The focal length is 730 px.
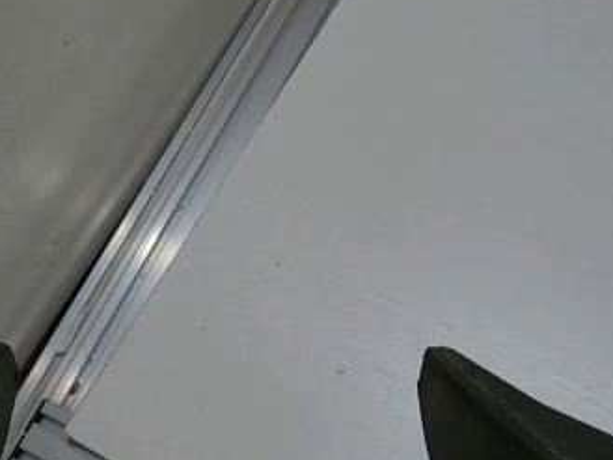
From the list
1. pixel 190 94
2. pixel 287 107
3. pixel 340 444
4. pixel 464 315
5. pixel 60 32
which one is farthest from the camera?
pixel 190 94

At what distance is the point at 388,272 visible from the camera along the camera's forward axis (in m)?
0.557

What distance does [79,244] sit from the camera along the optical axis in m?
0.591

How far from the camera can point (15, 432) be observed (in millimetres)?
524

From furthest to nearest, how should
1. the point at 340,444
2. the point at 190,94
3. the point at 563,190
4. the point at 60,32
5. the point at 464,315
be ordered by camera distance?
the point at 190,94
the point at 563,190
the point at 464,315
the point at 340,444
the point at 60,32

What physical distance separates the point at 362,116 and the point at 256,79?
0.359ft

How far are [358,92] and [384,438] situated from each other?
0.958 feet

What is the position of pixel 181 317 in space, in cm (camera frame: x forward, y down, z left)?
(54.6, 6.6, 9.5)

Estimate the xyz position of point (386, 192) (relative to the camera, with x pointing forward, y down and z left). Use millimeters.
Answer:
(590, -29, -62)

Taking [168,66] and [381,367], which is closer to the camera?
[381,367]

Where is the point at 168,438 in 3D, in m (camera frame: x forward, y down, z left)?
(0.502, 0.147, 0.097)

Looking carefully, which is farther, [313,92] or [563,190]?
[313,92]

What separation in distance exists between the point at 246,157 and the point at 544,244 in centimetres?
24.3

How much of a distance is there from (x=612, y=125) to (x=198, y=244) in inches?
13.49

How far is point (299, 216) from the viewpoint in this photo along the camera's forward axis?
22.93 inches

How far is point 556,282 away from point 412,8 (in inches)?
11.00

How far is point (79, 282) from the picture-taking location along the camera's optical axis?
60.1 centimetres

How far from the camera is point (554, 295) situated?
0.545 metres

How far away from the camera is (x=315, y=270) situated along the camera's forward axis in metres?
0.560

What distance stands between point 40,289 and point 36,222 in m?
0.072

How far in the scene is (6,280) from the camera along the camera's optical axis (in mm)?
507

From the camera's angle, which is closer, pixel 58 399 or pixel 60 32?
pixel 60 32

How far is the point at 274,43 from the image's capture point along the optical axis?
0.684 metres
